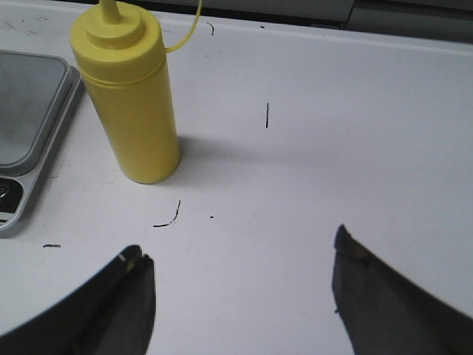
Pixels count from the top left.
What is the up/down distance the TCP must travel in the tool frame to align with the scale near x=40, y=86, in meters?

0.017 m up

sideways offset the scale vs gripper
Use meters.

0.207 m to the left

Is the gripper going to be short of the scale even after moving 0.68 m in the direction it points?

no

